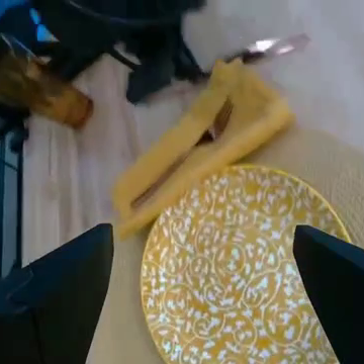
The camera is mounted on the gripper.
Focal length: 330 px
which direction should the robot hand go, and how much, to face the plate seen at (241, 267) straight on
(in millimetres)
Shift 53mm to the right and 134mm down.
What's the camera depth reading for the plate seen at (241, 267) (millimetres)?
322mm, roughly.
